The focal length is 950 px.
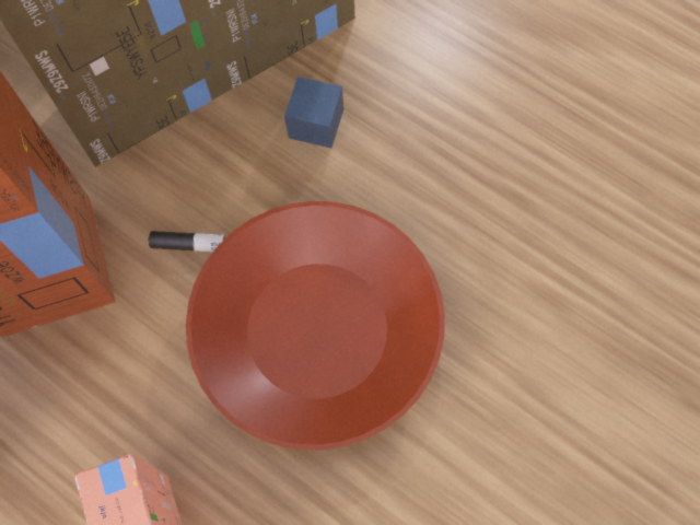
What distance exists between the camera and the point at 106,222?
1.880 ft

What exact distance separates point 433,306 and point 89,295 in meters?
0.193

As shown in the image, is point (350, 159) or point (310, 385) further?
point (350, 159)

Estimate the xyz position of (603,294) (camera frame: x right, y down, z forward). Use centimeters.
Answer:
(14.6, 1.9, 54.8)

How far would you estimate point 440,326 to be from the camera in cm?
52.0

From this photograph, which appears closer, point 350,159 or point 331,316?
point 331,316

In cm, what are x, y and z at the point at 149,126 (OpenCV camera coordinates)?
(-12.3, -8.3, 58.2)

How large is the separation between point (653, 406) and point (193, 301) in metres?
0.262

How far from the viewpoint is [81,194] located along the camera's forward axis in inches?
21.80

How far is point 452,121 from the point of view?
0.589 metres

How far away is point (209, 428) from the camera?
528mm

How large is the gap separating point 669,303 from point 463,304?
0.118m

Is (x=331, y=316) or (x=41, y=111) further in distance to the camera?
(x=41, y=111)

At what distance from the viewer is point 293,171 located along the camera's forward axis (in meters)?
0.581

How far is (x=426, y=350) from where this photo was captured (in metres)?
0.520

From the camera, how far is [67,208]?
19.63 inches

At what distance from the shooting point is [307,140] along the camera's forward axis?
58.4 centimetres

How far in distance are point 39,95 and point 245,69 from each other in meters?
0.134

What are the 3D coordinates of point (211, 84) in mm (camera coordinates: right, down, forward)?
(-85, -109, 584)

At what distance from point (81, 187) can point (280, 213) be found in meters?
0.120

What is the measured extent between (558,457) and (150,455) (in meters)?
0.224
